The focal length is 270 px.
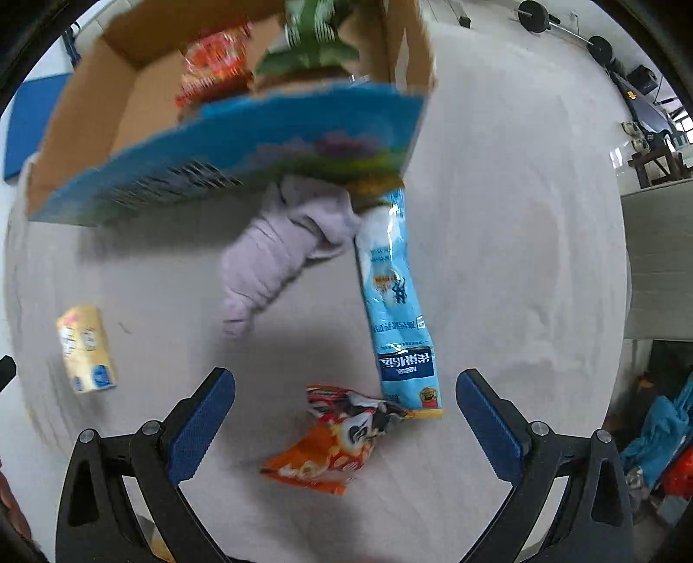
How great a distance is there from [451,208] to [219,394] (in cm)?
17.5

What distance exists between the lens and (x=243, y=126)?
8.6 cm

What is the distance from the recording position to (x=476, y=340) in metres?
0.172

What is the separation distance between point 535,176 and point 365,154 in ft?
0.488

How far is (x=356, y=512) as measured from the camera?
0.185 meters

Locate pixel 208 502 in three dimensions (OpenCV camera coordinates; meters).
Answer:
(-0.152, 0.229, 0.195)

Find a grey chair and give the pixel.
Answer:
[658,259]

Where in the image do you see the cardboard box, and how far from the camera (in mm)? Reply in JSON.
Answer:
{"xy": [225, 143], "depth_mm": 98}

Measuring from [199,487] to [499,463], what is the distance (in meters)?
0.290

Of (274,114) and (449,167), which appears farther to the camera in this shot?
(449,167)

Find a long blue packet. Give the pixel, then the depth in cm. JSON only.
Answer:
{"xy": [396, 303], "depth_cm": 16.5}

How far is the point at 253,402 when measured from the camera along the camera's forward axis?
185mm

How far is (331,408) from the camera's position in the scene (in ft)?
0.490

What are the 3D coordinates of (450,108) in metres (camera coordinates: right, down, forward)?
(0.082, -0.147, 0.161)

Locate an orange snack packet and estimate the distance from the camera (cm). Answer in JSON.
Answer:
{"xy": [331, 446], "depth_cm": 14.2}

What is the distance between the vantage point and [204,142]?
92mm

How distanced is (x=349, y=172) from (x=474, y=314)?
0.126m

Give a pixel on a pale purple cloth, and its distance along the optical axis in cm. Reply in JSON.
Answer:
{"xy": [277, 251], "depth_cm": 15.6}

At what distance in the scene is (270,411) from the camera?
18.4cm

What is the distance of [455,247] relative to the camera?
0.170 m

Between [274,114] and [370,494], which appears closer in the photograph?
[274,114]

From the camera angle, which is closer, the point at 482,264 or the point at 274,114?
the point at 274,114
